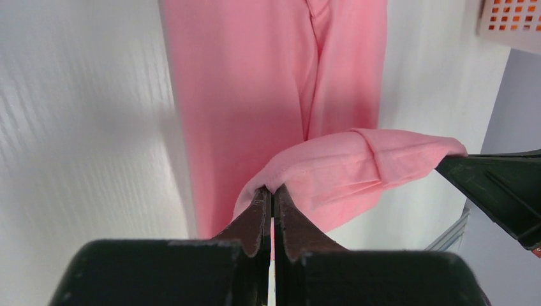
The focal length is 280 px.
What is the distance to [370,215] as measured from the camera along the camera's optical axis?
0.381 meters

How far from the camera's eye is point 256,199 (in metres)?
0.113

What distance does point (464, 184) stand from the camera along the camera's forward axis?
231mm

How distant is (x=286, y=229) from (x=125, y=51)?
0.136 m

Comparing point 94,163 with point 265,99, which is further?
point 265,99

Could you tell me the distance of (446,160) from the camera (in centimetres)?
23.2

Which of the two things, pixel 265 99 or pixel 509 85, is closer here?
pixel 265 99

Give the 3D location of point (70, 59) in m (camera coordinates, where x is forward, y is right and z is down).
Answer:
(0.138, -0.104, -0.049)

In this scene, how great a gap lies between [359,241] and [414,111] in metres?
0.193

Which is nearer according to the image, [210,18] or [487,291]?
[210,18]

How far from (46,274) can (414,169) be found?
0.840ft

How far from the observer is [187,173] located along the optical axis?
0.197 metres

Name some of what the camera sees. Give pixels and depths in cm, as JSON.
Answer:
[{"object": "pink cloth", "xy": [255, 76], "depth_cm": 20.1}]

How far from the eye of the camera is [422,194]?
1.527 feet

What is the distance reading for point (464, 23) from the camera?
14.37 inches

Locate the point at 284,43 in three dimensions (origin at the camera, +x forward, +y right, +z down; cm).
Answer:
(20.4, 0.6, -8.4)

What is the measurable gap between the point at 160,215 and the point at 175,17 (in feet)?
0.427

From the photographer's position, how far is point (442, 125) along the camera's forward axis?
426 millimetres
